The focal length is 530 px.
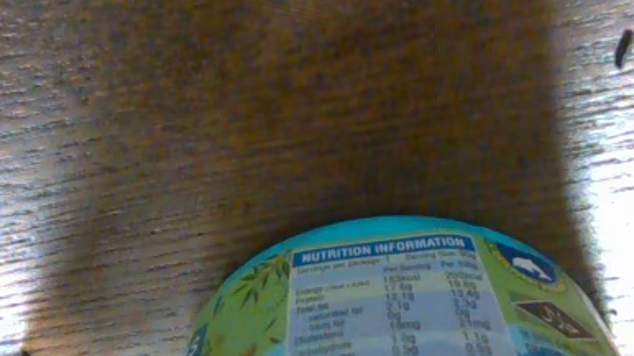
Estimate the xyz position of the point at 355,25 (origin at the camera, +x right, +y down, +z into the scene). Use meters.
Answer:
(0.005, -0.019, 0.066)

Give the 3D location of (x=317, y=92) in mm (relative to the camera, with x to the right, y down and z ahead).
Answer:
(0, -11, 70)

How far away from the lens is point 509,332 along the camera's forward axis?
0.198 ft

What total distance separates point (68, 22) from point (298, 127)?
0.031m

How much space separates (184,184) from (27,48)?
26 mm

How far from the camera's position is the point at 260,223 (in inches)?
3.16

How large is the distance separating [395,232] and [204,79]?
0.033 metres

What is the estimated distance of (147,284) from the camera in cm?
8.6

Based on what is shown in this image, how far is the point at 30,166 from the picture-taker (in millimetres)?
75

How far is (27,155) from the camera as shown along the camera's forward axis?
7.4 cm

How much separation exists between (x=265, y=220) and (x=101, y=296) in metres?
0.031

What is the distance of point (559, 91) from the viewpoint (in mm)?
70

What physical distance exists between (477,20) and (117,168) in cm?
5.2

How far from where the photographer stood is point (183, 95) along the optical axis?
0.070m

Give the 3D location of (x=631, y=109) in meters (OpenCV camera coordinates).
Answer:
(0.042, -0.009, 0.071)

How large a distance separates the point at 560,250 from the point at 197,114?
59 millimetres

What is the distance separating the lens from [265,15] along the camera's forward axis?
65 millimetres

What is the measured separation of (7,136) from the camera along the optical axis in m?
0.073
